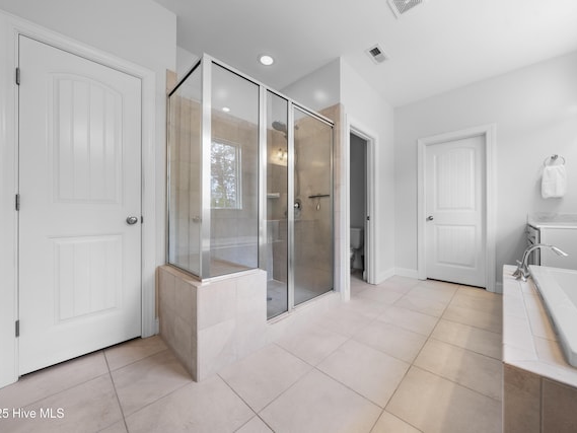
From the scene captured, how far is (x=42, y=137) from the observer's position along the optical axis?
1.37 m

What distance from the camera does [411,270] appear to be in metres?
3.22

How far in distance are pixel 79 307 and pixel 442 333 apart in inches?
102

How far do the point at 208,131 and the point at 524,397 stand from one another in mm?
1851

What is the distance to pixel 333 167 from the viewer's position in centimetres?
243

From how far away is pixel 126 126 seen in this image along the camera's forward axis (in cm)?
165

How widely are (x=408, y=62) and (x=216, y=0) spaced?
1.97 m

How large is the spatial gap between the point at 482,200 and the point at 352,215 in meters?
1.76

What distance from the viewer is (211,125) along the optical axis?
1476 mm

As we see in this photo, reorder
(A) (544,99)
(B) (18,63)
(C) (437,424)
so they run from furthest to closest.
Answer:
(A) (544,99) → (B) (18,63) → (C) (437,424)

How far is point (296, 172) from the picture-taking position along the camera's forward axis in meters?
2.09

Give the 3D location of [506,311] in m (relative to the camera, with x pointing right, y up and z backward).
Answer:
(1.15, -0.50, -1.14)

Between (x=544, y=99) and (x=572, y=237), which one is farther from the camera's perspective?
(x=544, y=99)

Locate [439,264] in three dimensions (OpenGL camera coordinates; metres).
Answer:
(2.11, -0.66, -3.04)

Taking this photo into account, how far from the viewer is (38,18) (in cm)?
136

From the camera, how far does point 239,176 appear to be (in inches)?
67.1

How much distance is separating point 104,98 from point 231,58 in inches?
56.7

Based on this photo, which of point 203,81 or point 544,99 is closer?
point 203,81

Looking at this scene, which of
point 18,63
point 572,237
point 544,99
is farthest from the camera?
point 544,99

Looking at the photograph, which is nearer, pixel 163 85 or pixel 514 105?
pixel 163 85

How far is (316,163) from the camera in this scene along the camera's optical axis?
2.34m

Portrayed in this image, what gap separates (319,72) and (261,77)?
0.73m

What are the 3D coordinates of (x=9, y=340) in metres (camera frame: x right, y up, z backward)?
(-1.51, -0.67, -1.28)
